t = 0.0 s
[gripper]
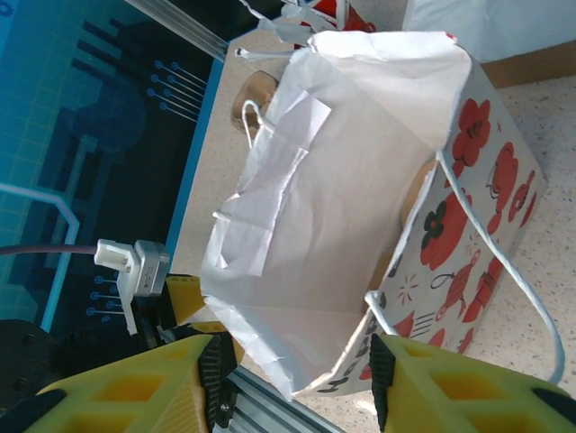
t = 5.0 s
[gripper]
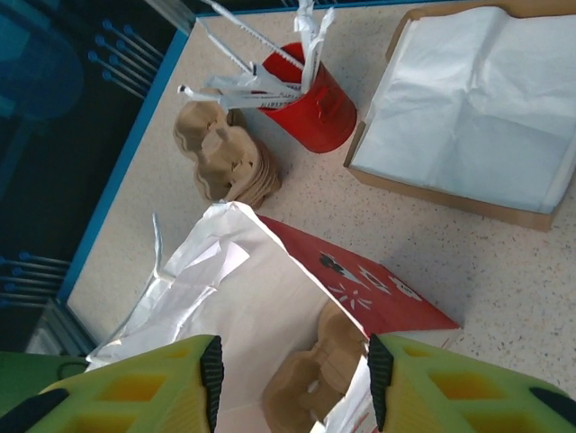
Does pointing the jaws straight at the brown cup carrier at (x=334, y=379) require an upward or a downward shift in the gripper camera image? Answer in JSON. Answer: {"value": "down"}
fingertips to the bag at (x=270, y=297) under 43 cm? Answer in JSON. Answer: {"value": true}
